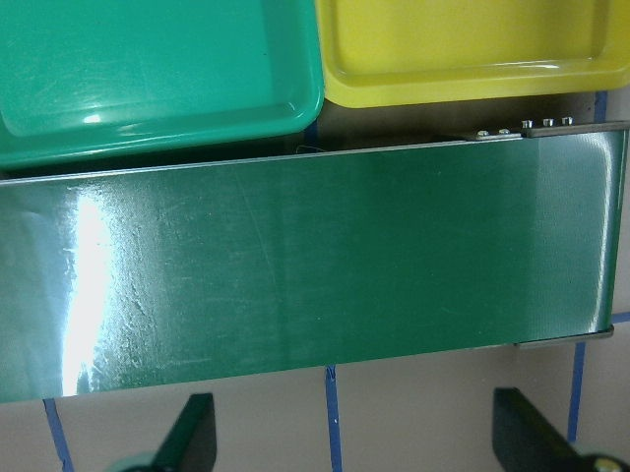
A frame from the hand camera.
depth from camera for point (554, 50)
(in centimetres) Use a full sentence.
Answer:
Point (554, 50) appears at a camera distance of 34.9 centimetres.
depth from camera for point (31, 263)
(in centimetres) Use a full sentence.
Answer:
Point (31, 263) appears at a camera distance of 29.0 centimetres.
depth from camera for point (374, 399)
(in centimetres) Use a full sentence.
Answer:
Point (374, 399) appears at a camera distance of 42.3 centimetres.
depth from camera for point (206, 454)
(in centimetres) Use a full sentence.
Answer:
Point (206, 454) appears at a camera distance of 13.4 centimetres.
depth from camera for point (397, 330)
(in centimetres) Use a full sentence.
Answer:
Point (397, 330) appears at a camera distance of 32.7 centimetres.
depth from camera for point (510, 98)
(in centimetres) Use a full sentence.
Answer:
Point (510, 98) appears at a camera distance of 35.9 centimetres.
